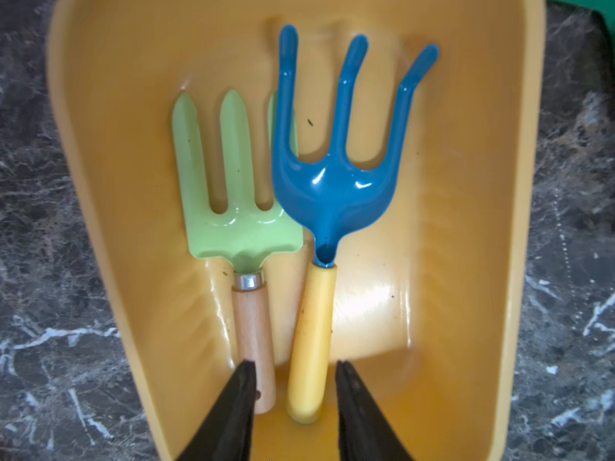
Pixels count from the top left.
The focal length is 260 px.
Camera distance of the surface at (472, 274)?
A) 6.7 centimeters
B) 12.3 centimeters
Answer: B
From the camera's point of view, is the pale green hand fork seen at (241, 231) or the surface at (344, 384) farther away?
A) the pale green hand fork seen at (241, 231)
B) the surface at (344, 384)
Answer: A
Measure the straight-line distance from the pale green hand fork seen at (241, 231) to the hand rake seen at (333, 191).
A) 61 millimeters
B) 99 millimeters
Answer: A
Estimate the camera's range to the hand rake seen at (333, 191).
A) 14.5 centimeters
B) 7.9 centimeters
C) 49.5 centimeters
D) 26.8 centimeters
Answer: A
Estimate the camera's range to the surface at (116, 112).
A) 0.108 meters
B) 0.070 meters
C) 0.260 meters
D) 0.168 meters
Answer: A
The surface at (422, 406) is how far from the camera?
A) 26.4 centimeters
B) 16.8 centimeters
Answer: B
